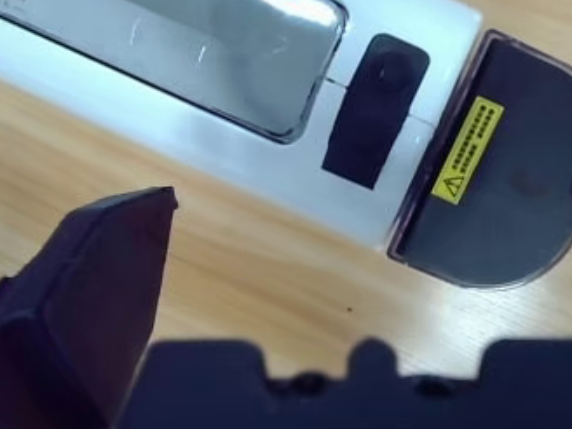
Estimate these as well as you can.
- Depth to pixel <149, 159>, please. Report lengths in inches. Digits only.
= 16.8
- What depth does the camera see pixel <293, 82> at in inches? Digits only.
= 6.8
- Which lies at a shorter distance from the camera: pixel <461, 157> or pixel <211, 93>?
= pixel <211, 93>
